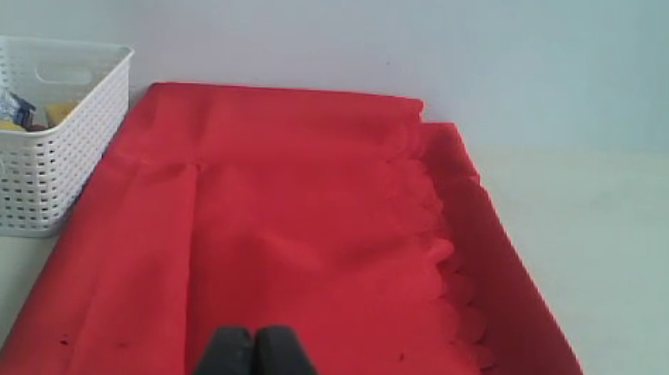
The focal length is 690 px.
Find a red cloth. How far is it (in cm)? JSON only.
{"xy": [280, 240], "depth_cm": 49.5}
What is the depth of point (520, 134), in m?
0.69
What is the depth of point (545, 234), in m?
0.55
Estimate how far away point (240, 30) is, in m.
0.66
